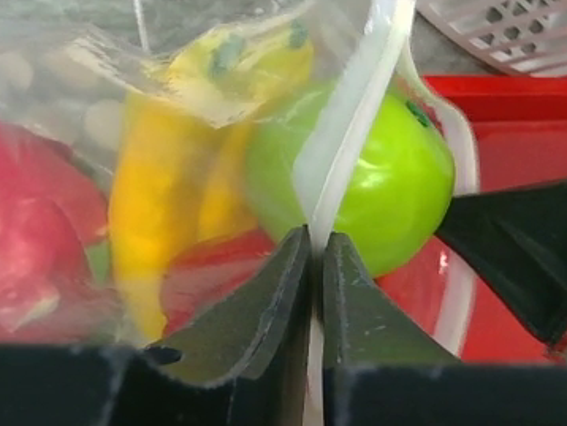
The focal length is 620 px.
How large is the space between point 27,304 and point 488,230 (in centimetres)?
19.2

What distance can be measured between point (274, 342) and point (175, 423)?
40 mm

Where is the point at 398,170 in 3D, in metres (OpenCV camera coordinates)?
(0.042, -0.016, 0.220)

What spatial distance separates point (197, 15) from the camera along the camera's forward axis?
0.389m

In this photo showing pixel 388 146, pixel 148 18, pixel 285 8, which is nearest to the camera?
pixel 388 146

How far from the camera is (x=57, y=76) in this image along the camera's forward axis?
1.156ft

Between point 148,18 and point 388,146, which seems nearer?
point 388,146

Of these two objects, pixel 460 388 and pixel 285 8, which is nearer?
pixel 460 388

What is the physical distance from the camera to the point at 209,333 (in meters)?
0.087

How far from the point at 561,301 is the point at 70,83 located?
0.277m

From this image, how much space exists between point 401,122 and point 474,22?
0.242 m

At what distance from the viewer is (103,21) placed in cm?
36.6

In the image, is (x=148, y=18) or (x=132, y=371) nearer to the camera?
(x=132, y=371)

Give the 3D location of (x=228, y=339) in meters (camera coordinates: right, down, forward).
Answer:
(-0.007, 0.016, 0.084)

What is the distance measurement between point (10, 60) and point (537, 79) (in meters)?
0.326

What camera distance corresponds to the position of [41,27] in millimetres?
352

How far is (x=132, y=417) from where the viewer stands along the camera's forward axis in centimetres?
3.6

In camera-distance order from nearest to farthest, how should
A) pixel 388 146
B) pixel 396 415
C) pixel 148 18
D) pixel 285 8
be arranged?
1. pixel 396 415
2. pixel 388 146
3. pixel 148 18
4. pixel 285 8

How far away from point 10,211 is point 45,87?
0.110 meters

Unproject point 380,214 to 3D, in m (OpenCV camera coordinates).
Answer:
(0.035, 0.000, 0.220)

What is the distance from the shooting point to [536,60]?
1.437 ft

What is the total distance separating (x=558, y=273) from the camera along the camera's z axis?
234mm

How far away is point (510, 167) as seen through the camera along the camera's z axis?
19.16 inches
